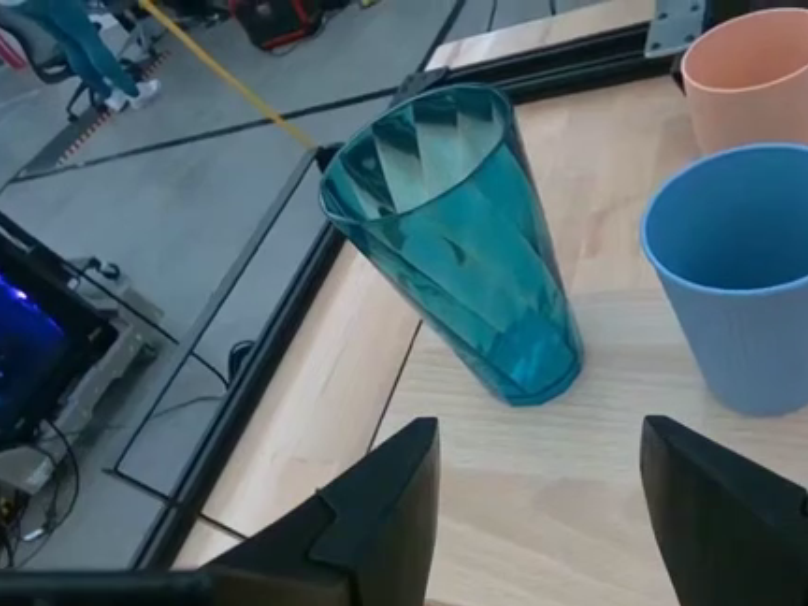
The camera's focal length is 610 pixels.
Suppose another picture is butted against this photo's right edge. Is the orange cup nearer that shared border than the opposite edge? yes
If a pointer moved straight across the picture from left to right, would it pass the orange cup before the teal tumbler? no
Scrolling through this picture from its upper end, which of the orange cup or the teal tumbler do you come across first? the orange cup
